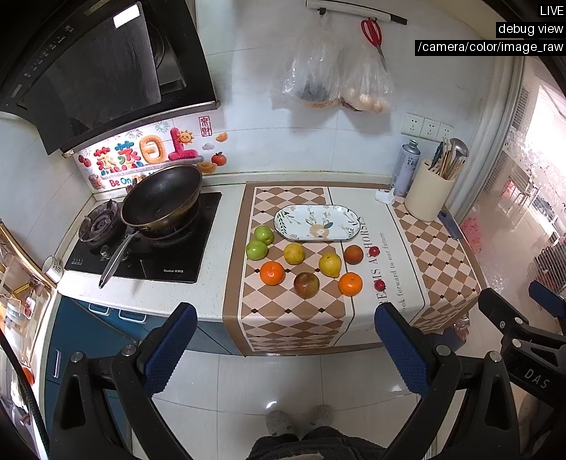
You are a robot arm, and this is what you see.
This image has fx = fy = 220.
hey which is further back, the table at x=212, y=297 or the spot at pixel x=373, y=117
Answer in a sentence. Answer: Of the table at x=212, y=297 and the spot at pixel x=373, y=117, the more remote from the camera is the spot at pixel x=373, y=117.
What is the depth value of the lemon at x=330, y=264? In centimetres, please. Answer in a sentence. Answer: Looking through the camera, the lemon at x=330, y=264 is about 54.8 cm away.
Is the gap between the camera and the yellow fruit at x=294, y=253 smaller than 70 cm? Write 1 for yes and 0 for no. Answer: 1
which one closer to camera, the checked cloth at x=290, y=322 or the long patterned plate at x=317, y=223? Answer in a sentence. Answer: The nearer to the camera, of the checked cloth at x=290, y=322 and the long patterned plate at x=317, y=223, is the checked cloth.
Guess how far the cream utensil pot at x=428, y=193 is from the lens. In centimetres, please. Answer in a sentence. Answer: The camera's distance to the cream utensil pot at x=428, y=193 comes out to 63.7 cm.
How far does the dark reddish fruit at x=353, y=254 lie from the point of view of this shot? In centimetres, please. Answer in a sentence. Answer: The distance from the camera to the dark reddish fruit at x=353, y=254 is 57.8 cm.
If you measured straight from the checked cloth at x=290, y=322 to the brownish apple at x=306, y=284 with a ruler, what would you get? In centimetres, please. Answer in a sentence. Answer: The distance from the checked cloth at x=290, y=322 to the brownish apple at x=306, y=284 is 10.6 cm.
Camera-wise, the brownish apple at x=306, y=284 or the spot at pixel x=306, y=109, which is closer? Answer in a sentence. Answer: Of the brownish apple at x=306, y=284 and the spot at pixel x=306, y=109, the one in front from the camera's view is the brownish apple at x=306, y=284.
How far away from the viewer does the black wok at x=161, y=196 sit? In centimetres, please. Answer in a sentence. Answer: Along the camera's viewing axis, the black wok at x=161, y=196 is 69.6 cm out.
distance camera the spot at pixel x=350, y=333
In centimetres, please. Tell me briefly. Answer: The spot at pixel x=350, y=333 sits 59.6 cm from the camera.
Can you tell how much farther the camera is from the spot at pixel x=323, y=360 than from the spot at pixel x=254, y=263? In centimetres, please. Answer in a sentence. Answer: The depth gap between the spot at pixel x=254, y=263 and the farther spot at pixel x=323, y=360 is 49.1 cm.
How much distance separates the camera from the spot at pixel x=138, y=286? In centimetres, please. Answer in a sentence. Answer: Seen from the camera, the spot at pixel x=138, y=286 lies at a depth of 54.7 cm.
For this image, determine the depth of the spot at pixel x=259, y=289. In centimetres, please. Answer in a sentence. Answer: From where the picture was taken, the spot at pixel x=259, y=289 is about 55.4 cm away.
